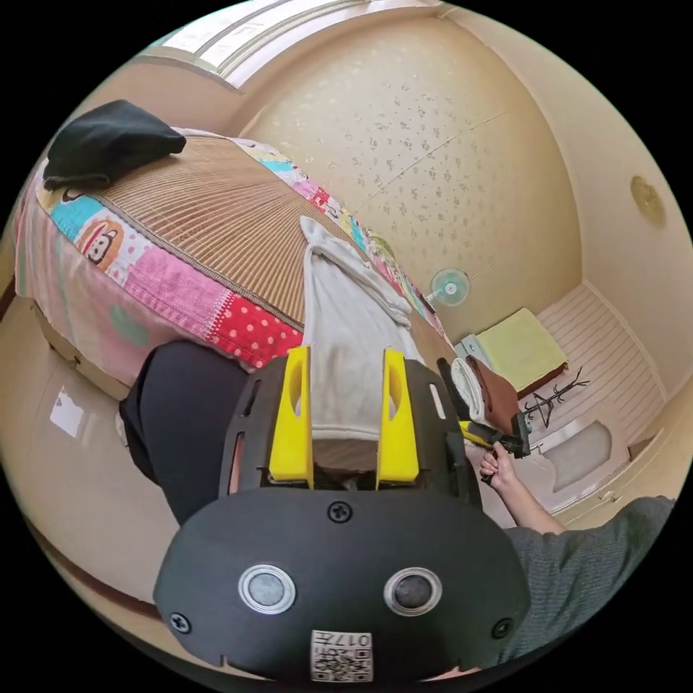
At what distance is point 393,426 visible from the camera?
0.077 meters

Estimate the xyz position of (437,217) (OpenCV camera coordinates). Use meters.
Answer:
(0.727, -1.105, 1.353)

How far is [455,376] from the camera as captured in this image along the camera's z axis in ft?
2.587

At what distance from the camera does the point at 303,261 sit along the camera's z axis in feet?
1.297

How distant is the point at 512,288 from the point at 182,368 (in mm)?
2722

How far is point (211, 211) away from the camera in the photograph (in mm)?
249

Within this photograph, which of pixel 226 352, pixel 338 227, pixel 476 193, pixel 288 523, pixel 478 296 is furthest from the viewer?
pixel 478 296

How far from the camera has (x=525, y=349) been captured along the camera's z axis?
1797mm

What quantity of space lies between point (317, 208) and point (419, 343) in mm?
717

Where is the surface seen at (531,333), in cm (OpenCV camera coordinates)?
(215.2, -22.6, 180.9)

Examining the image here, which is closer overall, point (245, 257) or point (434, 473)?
point (434, 473)

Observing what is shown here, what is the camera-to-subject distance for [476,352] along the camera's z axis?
2.103 m

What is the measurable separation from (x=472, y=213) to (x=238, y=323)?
1.954 m

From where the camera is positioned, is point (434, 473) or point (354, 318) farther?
point (354, 318)

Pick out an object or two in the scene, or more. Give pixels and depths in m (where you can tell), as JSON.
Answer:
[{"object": "white long sleeve", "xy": [346, 338], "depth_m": 0.324}, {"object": "black folded garment", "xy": [108, 141]}, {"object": "grey knit sleeve", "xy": [577, 548]}, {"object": "standing fan", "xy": [450, 286], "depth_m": 1.532}, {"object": "patchwork quilt", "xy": [181, 289], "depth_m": 0.171}]

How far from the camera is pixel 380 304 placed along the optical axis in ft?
1.863

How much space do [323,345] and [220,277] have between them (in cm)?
16.2

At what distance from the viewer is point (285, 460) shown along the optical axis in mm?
64
